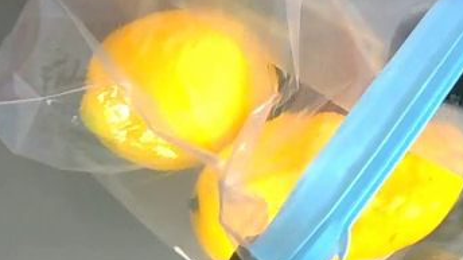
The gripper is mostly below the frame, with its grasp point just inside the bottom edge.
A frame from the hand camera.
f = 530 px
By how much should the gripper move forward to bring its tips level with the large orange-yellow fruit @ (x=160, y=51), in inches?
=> 3.2in
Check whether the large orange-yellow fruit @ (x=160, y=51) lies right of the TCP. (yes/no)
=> No
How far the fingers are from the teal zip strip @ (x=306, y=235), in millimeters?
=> 51mm
